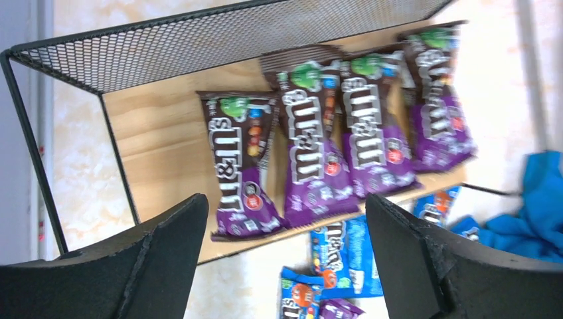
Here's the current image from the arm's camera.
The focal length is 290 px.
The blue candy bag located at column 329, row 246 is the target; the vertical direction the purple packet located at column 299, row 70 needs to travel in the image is down.
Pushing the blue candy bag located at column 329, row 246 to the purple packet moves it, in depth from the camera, closer
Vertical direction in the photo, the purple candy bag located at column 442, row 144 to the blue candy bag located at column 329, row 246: down.
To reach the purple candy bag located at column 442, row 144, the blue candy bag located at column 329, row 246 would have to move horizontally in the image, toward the right.
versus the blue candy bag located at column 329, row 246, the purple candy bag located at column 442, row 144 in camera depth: closer
